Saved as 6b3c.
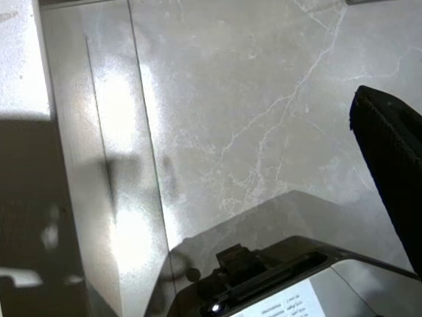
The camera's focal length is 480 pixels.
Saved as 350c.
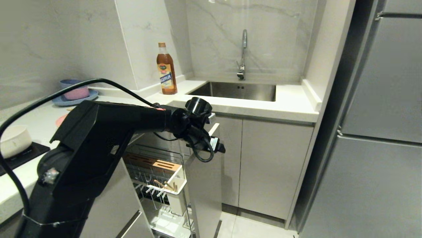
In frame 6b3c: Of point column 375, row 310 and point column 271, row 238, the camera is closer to point column 375, row 310.
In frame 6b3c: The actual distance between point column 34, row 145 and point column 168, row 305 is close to 32.7 in.
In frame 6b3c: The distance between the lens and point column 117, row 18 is 33.3 in.
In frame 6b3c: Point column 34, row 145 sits 4.7 in from the camera.
